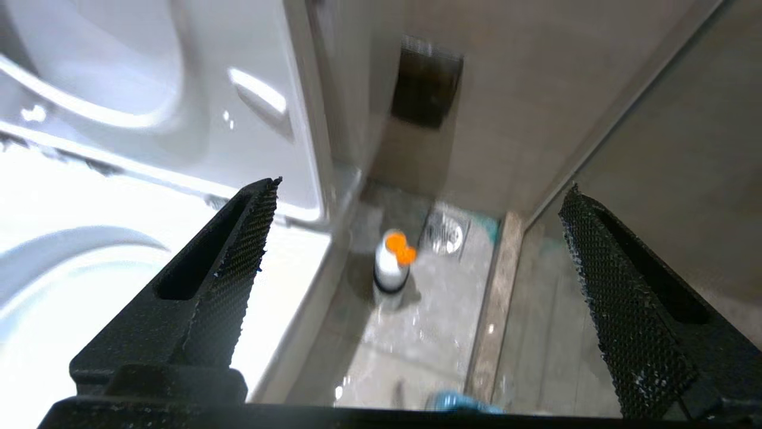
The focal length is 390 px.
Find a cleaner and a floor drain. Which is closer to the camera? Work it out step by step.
Cleaner: pixel (395, 254), depth ≈ 57.1 cm
Floor drain: pixel (445, 230), depth ≈ 87.8 cm
Compare the depths: 57.1 < 87.8
Answer: cleaner
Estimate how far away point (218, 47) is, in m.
0.242
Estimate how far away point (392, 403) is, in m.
0.721
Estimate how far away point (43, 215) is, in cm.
41.1
